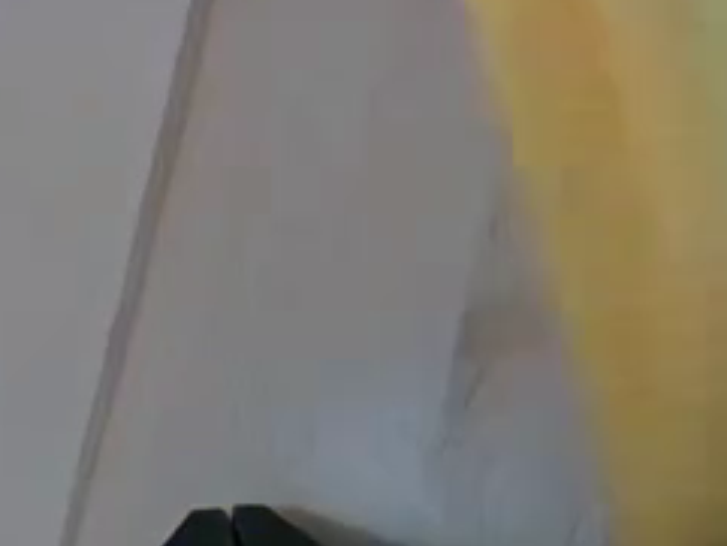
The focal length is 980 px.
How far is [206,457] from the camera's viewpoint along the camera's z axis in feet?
0.35

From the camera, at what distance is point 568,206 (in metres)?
0.10

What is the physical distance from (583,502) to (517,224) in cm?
2.7

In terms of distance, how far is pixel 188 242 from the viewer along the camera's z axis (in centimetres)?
11.4

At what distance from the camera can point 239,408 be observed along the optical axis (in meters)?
0.11

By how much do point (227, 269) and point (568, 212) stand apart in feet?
0.12

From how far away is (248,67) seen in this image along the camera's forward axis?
0.383ft

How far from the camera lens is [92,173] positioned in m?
0.12

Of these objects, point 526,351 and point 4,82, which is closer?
point 526,351

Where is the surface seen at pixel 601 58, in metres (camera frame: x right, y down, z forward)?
(0.021, -0.019, 0.099)

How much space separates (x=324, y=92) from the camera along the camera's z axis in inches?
4.43

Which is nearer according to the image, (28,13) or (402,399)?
(402,399)

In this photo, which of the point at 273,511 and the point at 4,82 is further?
the point at 4,82

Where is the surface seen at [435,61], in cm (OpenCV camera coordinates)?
(0.7, -2.2, 10.9)

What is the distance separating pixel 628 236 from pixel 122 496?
0.06 meters

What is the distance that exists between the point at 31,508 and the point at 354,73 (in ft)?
0.21

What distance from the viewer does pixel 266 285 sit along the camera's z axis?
11.0 centimetres

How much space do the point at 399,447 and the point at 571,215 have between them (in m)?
0.03

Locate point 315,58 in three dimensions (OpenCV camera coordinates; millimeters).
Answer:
(-6, -24, 114)

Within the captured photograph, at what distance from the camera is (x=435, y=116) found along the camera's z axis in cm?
10.7
